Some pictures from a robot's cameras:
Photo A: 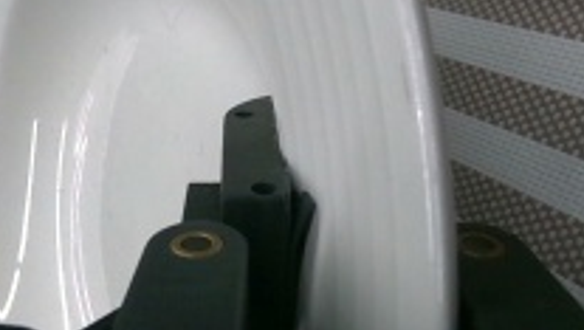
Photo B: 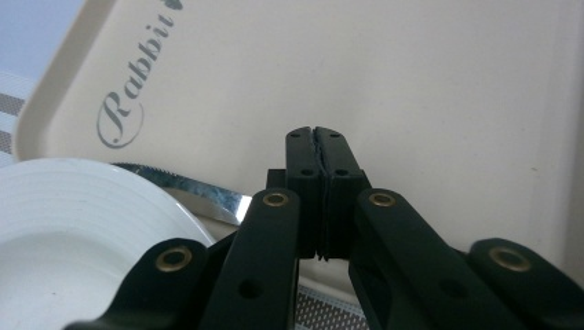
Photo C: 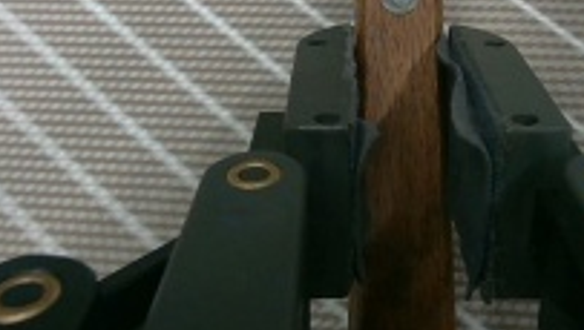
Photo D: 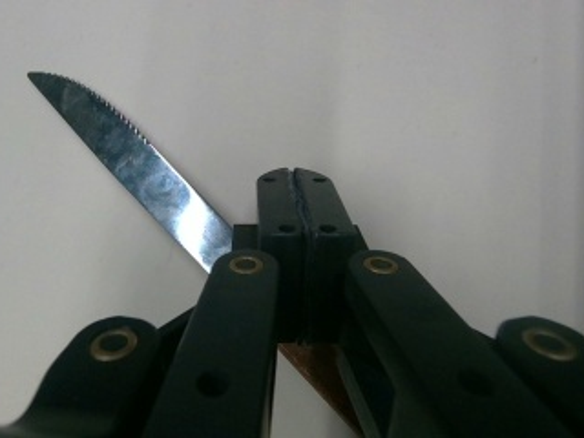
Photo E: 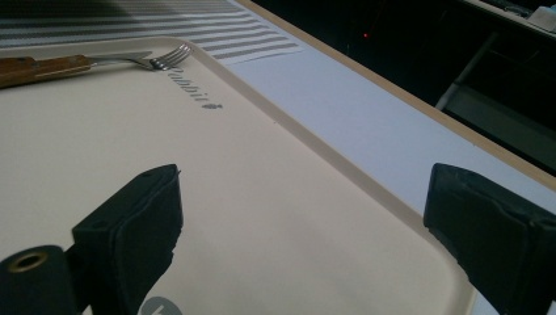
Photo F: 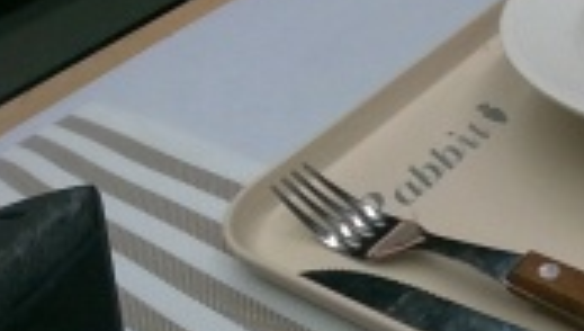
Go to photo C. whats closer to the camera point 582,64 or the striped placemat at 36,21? Point 582,64.
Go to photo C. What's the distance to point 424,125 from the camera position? 3.9 in.
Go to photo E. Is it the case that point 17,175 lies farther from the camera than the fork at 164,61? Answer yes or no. No.
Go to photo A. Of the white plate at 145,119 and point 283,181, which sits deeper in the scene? The white plate at 145,119.
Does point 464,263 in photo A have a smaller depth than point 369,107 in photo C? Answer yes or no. Yes.
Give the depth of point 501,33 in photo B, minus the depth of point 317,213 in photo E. -3.1 in.
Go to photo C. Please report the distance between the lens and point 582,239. 2.6 in.
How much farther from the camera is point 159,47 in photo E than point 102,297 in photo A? 5.1 in.
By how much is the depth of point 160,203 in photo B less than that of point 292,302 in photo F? 5.5 in.
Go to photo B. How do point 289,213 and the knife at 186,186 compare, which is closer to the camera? Point 289,213.
